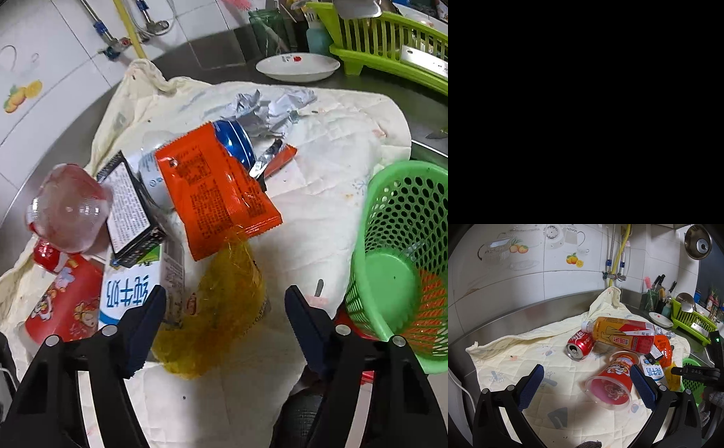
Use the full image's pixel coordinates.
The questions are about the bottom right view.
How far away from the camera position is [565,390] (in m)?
0.209

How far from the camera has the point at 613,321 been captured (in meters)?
0.232

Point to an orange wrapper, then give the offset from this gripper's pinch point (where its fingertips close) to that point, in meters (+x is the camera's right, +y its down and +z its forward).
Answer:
(663,348), offset (0.242, 0.006, 0.138)

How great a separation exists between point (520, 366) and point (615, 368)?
0.801ft

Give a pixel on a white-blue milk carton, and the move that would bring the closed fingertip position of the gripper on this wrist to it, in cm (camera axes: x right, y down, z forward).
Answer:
(653,374), offset (15.7, 5.6, 7.2)

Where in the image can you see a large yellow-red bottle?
[624,334]

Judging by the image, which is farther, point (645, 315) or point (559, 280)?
point (645, 315)

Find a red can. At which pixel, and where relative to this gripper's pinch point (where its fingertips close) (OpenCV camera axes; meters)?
[580,344], offset (-0.015, -0.012, 0.123)

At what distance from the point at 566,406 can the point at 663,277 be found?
3.491ft

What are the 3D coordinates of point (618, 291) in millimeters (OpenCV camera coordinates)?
(176, -245, 535)

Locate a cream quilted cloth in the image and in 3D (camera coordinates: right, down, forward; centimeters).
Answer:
(517, 348), at (-22.4, 4.2, 28.8)

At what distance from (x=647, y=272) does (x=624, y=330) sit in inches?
32.68

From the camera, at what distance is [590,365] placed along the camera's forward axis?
0.275 metres

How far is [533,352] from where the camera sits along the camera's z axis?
29.0 cm

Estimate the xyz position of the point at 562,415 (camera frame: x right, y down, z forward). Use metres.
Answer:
(-0.047, 0.155, 0.158)

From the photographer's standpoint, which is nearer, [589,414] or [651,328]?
[589,414]

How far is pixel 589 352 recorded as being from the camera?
26.8 centimetres

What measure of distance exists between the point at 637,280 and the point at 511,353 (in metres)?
0.866

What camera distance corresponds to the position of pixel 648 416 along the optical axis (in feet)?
0.495

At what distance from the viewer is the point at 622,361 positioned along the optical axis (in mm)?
209

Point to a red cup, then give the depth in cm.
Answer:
(613, 379), 15.3 cm

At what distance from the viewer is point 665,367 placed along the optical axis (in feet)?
0.870
